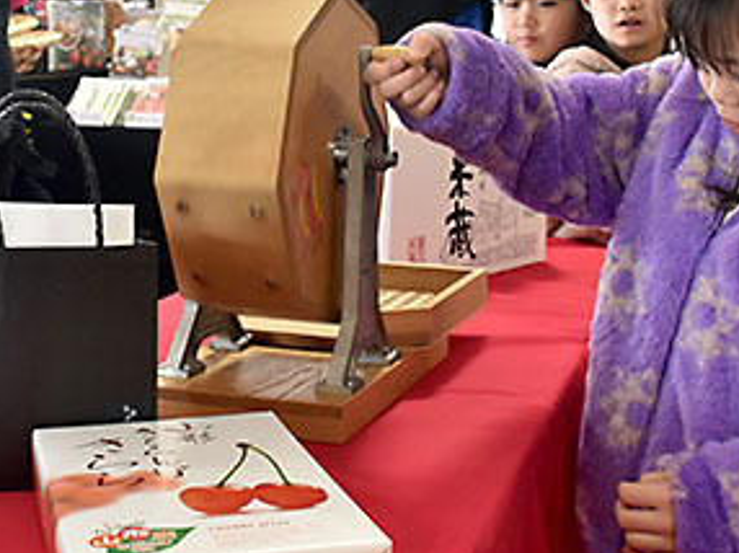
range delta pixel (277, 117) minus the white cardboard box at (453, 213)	-0.6 m
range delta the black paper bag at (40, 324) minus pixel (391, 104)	-0.3 m
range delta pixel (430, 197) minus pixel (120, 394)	0.7 m
